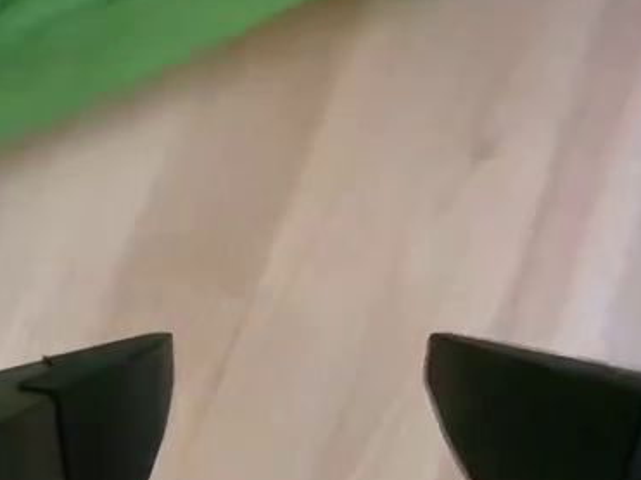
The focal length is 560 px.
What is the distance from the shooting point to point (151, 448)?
0.089 m

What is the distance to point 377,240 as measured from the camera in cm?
23.0

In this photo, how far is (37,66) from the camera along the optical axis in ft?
0.624

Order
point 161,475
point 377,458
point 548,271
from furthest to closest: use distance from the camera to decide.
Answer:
1. point 548,271
2. point 377,458
3. point 161,475

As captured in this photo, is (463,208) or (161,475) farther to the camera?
(463,208)

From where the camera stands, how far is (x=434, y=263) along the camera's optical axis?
9.36 inches

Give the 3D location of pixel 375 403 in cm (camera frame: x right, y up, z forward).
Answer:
(2.1, -6.4, 22.1)

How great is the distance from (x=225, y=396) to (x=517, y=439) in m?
0.134

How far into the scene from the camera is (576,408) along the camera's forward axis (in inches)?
3.00

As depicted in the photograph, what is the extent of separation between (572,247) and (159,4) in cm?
20.1

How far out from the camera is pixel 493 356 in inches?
3.68

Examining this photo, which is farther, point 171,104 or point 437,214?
point 437,214

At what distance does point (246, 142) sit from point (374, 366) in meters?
0.101

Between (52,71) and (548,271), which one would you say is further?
(548,271)

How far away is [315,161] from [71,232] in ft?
0.318

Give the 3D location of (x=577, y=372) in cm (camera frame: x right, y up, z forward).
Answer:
(3.3, -1.8, 7.7)

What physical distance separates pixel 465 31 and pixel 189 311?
0.559 feet

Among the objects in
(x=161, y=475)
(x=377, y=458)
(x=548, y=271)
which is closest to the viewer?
(x=161, y=475)

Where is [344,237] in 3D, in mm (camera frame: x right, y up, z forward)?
(9, 1, 226)

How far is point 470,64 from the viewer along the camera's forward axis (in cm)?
25.6

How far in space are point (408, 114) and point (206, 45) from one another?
0.287 feet

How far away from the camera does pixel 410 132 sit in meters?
0.242

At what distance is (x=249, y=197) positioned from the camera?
0.214 m
